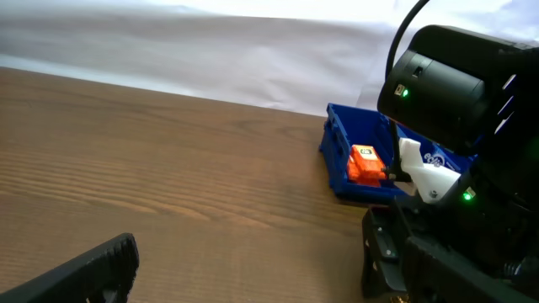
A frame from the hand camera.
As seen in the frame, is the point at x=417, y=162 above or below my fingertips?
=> above
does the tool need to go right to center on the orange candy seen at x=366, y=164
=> yes
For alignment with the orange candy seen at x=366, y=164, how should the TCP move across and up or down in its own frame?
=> right: 13.0 cm / down: 11.8 cm
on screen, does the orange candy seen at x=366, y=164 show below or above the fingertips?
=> above
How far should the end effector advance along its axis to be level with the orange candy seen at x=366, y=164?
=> about 28.3 cm
